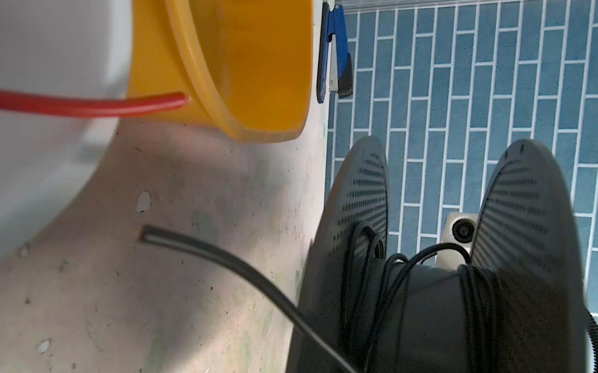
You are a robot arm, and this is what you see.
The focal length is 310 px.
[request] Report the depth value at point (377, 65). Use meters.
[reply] ~0.745 meters
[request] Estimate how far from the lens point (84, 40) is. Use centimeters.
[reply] ~7.3 centimeters
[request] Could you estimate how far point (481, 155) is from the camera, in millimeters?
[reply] ~674 millimeters
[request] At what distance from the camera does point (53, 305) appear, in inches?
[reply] ~4.8 inches
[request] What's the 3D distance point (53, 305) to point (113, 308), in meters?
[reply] ~0.029 meters
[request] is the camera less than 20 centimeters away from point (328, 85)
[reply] nope
